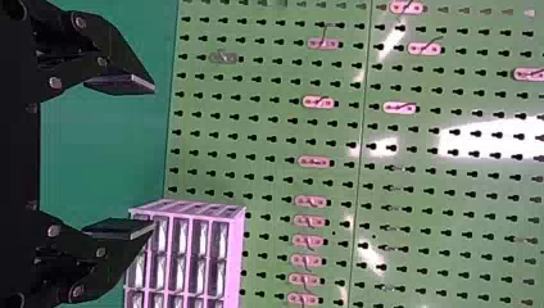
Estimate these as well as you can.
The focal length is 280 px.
Question: At what distance from the camera does pixel (357,35) appear? Roughly is fine. Reply in plain English.
Answer: I'd estimate 0.69m.

Question: I'm wondering how far pixel (261,16) is from pixel (76,221). Roughly is fine. Reply in plain English.
Answer: Around 0.60m.

Question: So how far is pixel (153,290) from pixel (357,35)? Roughly is fine. Reply in plain English.
Answer: It comes to 0.75m.

